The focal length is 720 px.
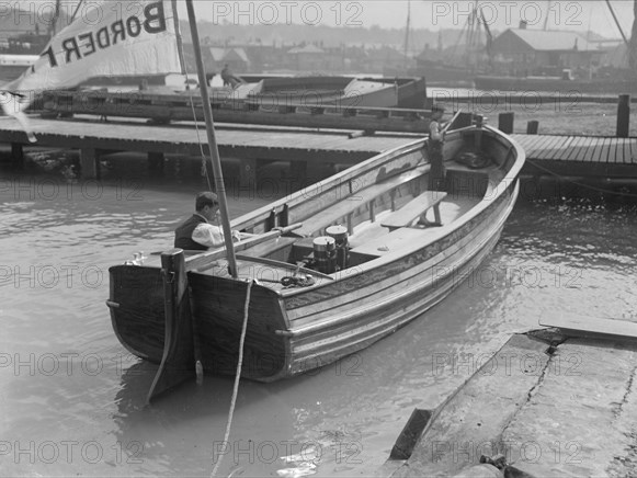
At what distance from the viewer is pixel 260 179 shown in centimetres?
1863

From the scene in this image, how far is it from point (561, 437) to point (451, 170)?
31.8 ft

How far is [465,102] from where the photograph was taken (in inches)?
1563

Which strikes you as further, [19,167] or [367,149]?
[19,167]

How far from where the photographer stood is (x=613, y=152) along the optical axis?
56.2 ft

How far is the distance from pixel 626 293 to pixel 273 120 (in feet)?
43.6

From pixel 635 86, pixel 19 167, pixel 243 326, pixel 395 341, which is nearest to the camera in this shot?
pixel 243 326

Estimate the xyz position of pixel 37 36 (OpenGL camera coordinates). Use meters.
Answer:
(-24.64, 17.76, -62.93)

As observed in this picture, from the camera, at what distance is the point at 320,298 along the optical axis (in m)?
7.54

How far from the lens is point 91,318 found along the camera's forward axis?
964 cm

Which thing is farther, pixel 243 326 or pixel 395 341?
pixel 395 341

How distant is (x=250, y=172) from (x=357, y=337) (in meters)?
10.3

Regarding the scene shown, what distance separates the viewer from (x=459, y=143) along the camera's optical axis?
15.6 m

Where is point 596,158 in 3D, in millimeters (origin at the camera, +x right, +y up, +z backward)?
(6366, 1842, -16360)

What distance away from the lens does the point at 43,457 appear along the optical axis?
6.59m

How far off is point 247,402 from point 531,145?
1317 cm

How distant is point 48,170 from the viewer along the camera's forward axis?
20799mm

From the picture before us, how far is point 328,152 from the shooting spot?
678 inches

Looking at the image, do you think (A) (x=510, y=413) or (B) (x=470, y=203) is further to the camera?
(B) (x=470, y=203)

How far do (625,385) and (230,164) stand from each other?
51.1ft

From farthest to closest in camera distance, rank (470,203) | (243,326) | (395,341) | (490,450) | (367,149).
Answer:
(367,149), (470,203), (395,341), (243,326), (490,450)

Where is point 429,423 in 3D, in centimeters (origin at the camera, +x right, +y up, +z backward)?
(80, -133, -514)

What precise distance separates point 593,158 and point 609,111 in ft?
89.5
